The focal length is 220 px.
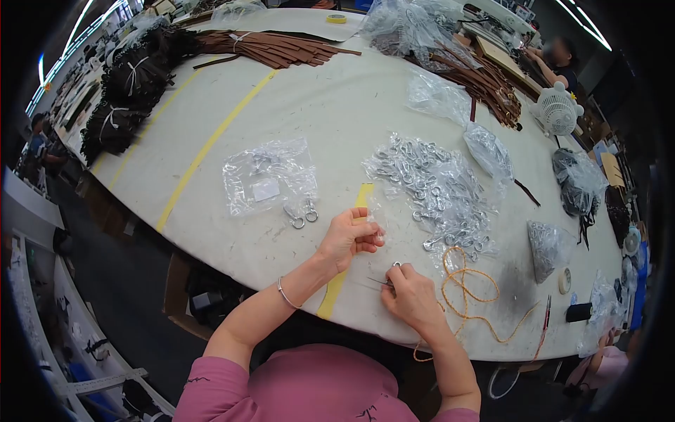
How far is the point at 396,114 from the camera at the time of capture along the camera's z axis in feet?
1.568

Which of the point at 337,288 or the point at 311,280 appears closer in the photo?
the point at 311,280

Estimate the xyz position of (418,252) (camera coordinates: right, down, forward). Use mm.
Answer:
(156, 71, 375)

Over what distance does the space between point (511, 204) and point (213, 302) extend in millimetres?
957

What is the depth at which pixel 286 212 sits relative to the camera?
368 millimetres

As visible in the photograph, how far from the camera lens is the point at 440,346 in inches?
10.07

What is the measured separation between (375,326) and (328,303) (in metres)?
0.092

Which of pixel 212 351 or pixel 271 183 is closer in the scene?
pixel 212 351

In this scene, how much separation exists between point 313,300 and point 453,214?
310mm

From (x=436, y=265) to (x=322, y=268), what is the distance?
8.79 inches

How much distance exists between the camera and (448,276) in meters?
0.356

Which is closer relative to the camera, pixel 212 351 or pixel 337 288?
pixel 212 351

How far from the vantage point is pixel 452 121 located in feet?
1.569

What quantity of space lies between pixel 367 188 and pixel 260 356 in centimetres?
47.7

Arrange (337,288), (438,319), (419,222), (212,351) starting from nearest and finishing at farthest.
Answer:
(212,351), (438,319), (337,288), (419,222)

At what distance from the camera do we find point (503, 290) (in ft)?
1.180

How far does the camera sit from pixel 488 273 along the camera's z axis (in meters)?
0.369

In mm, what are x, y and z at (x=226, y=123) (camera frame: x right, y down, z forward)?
(-262, -221, 445)

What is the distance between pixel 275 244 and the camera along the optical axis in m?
0.364

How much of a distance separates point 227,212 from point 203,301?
1.480ft

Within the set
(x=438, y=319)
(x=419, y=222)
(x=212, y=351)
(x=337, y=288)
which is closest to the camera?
(x=212, y=351)

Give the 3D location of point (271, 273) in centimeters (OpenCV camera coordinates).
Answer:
(-10.6, 10.0, 34.8)

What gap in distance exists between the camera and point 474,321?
1.088 ft
